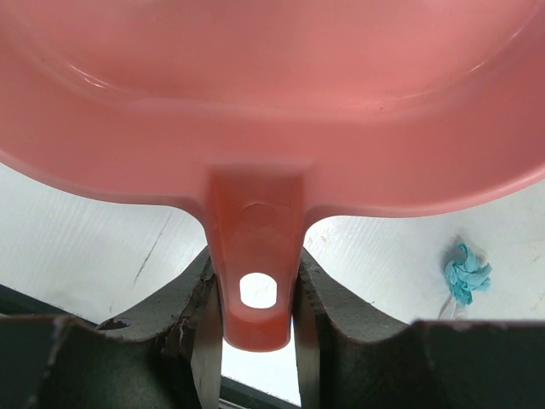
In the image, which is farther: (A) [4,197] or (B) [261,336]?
(A) [4,197]

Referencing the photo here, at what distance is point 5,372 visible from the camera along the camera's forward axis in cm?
3.2

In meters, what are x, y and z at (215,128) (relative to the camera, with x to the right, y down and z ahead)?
(-0.016, -0.022, 0.108)

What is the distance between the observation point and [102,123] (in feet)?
0.342

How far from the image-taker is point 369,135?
10.7 centimetres

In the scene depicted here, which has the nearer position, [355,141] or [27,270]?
[355,141]

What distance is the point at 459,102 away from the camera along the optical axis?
103 mm

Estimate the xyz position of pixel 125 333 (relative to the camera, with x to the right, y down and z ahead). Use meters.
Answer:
(-0.026, 0.023, 0.067)

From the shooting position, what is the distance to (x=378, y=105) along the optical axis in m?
0.107

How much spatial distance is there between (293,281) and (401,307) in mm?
262

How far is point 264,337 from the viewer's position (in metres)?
0.113

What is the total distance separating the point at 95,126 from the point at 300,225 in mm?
64

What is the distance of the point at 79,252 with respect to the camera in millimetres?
268

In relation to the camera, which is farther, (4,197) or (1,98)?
(4,197)

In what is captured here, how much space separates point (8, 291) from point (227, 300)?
241 millimetres

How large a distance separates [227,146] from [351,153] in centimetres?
3.5

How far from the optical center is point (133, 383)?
4.9 cm

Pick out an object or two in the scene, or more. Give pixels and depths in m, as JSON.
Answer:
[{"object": "pan", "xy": [264, 102], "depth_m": 0.108}]
